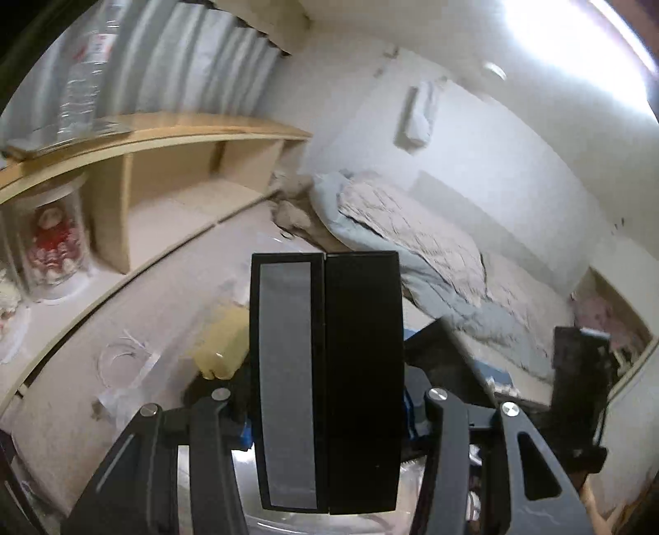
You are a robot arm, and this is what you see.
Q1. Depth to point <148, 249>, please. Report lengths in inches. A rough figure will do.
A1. Estimated at 18 in.

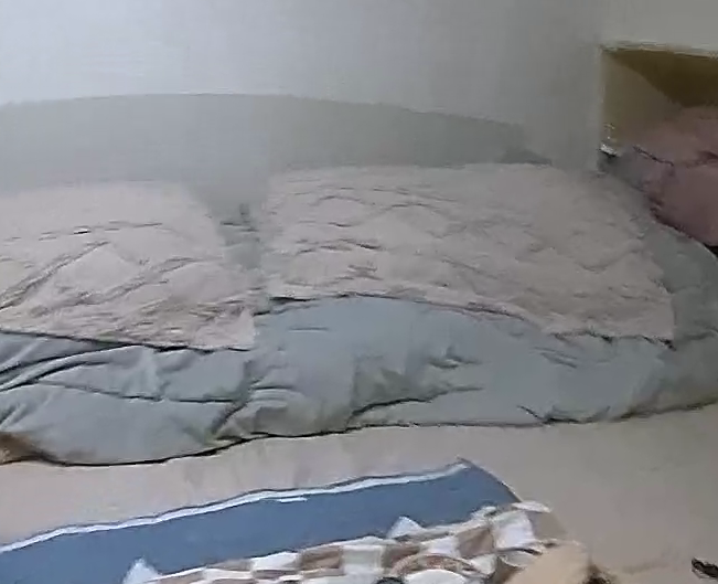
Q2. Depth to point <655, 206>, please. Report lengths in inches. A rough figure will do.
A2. Estimated at 51 in.

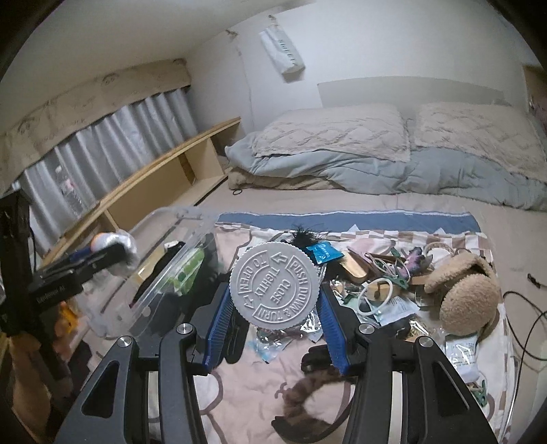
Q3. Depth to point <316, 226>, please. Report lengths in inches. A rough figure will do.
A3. Estimated at 24 in.

